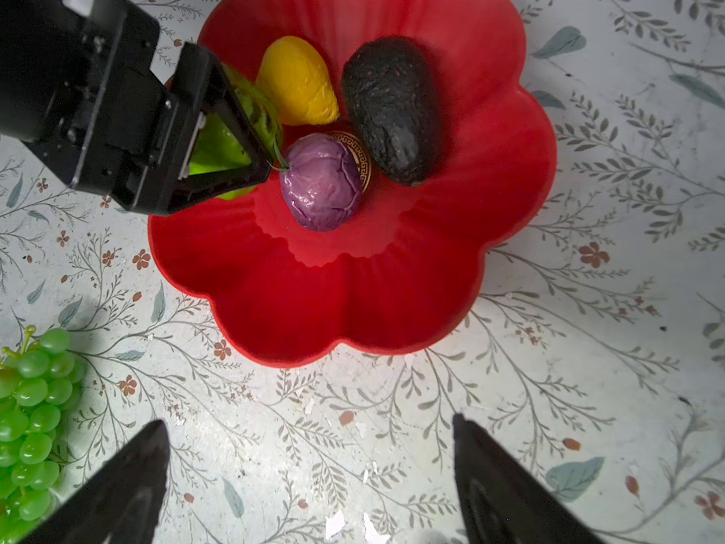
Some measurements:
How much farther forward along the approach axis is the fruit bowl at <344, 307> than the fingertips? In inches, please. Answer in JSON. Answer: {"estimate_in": 4.3}
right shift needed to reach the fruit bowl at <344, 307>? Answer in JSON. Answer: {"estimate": true}
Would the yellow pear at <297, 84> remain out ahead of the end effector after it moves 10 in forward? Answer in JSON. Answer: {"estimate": false}
